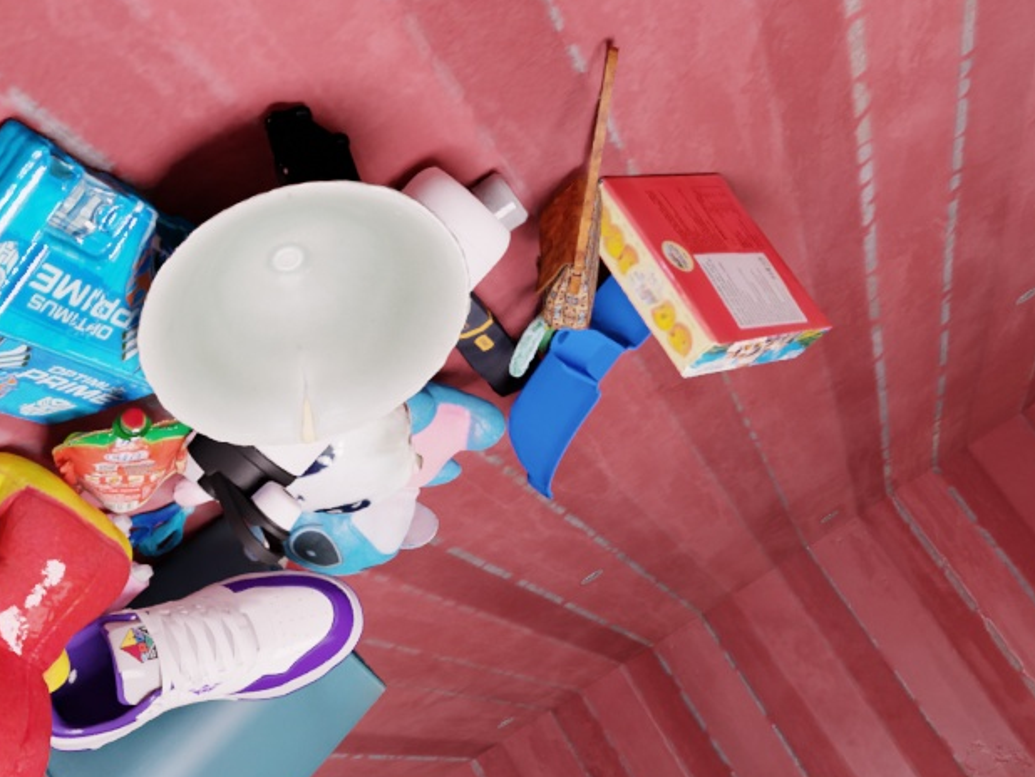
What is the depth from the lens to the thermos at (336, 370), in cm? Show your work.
Edge pixels: (336, 180), (336, 576)
Real span across the view ~ 22.7 cm
Apparent span = 576 - 180 = 396 px
Focal length ~ 1540 px
Distance from the camera = focal length * real span / apparent span = 1540 * 22.7 / 396 = 88.3 cm
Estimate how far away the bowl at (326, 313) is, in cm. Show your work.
Edge pixels: (141, 311), (468, 311)
Real span across the view ~ 16.8 cm
Apparent span = 468 - 141 = 327 px
Distance from the camera = focal length * real span / apparent span = 1540 * 16.8 / 327 = 79.1 cm
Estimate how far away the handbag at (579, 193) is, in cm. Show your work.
Edge pixels: (606, 41), (577, 329)
Real span across the view ~ 17.6 cm
Apparent span = sqrt((606 - 577)**2 + (329 - 41)**2) = 289 px
Distance from the camera = focal length * real span / apparent span = 1540 * 17.6 / 289 = 93.8 cm
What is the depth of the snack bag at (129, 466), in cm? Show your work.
Edge pixels: (51, 454), (186, 454)
Real span across the view ~ 8.0 cm
Apparent span = 186 - 51 = 135 px
Distance from the camera = focal length * real span / apparent span = 1540 * 8.0 / 135 = 91.3 cm
